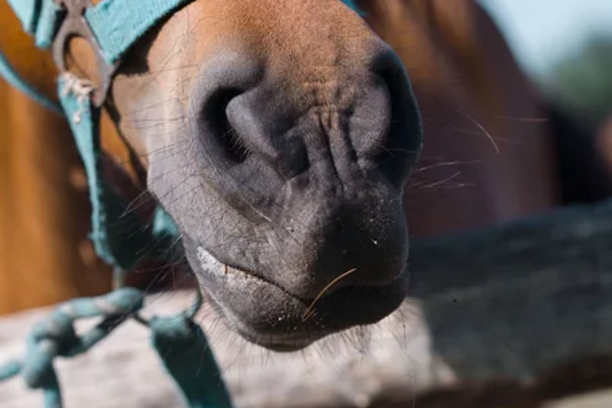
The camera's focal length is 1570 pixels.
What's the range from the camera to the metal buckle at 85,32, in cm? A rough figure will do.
That's 83 cm.

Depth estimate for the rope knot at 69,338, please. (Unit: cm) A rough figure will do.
It's about 89 cm away.

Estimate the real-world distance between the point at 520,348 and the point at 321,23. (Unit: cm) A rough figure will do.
My estimate is 33 cm.

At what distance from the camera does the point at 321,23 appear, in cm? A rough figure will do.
Roughly 72 cm.

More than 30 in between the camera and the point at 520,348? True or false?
true

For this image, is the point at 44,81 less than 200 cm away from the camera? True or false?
true

